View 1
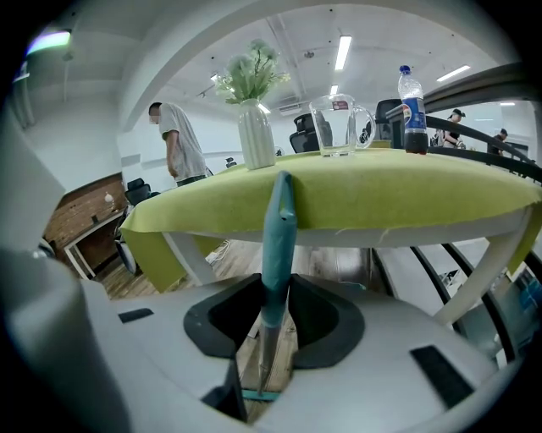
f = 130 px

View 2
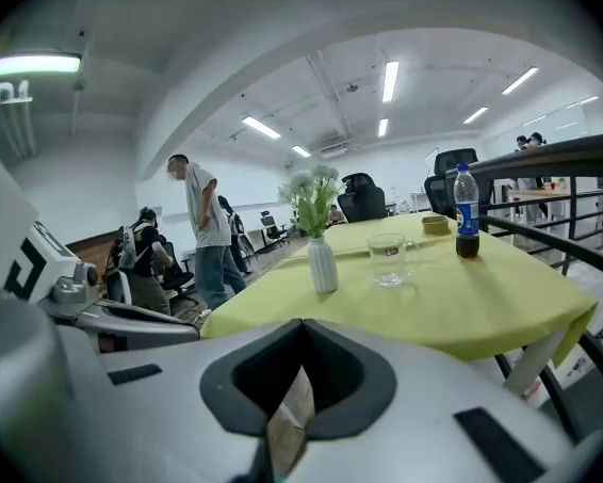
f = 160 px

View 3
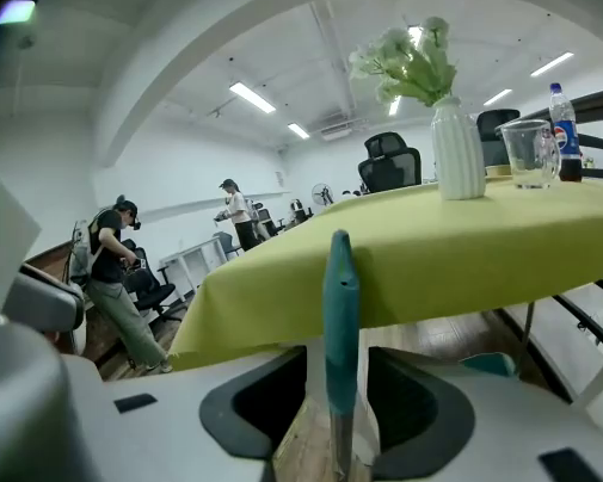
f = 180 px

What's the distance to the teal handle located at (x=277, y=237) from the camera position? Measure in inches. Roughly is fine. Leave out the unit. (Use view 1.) 3
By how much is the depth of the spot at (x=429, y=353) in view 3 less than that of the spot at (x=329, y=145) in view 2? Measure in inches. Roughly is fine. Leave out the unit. 178
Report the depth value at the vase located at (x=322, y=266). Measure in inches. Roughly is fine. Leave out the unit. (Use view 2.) 13
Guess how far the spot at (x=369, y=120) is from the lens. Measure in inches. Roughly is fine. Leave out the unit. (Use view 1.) 6
